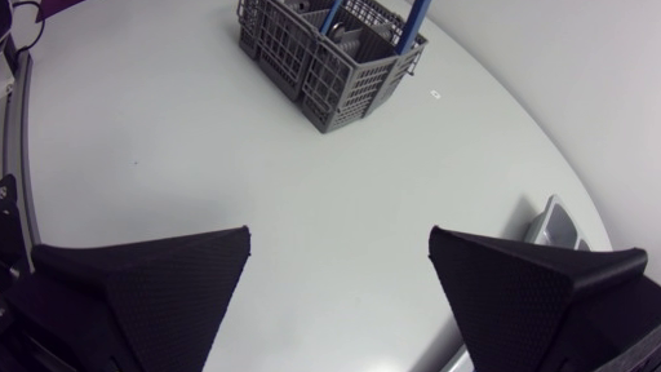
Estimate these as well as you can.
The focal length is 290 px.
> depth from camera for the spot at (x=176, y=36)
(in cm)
37.4 cm
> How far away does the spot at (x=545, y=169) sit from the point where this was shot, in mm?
488 mm
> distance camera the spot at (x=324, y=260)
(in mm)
289 mm
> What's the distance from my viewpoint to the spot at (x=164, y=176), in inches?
10.9 in
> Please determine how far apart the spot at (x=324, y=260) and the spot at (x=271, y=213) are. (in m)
0.071 m
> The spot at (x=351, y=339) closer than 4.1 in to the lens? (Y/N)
N
